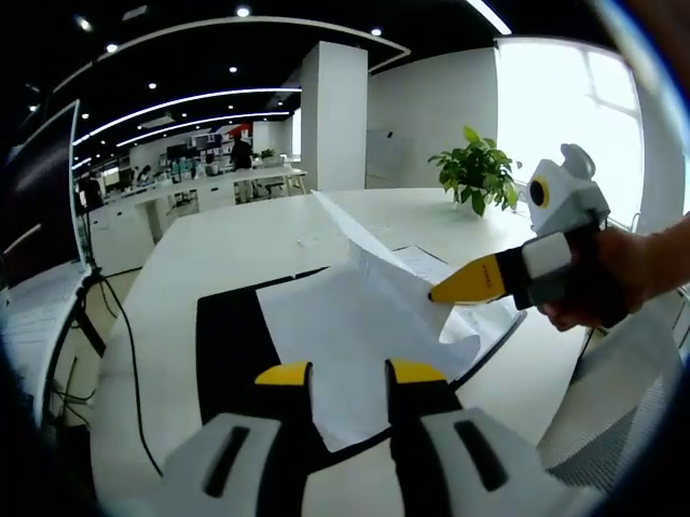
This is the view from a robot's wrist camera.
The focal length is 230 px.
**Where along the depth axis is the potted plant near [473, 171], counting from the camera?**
Approximately 738 mm.

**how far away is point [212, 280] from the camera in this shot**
About 395 mm from the camera.

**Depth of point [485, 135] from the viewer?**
That's 1953 mm.

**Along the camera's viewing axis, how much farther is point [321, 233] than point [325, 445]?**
463 mm more distance.

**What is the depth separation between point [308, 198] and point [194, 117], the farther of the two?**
The gap is 3362 mm.

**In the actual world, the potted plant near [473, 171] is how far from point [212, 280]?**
approx 916 mm

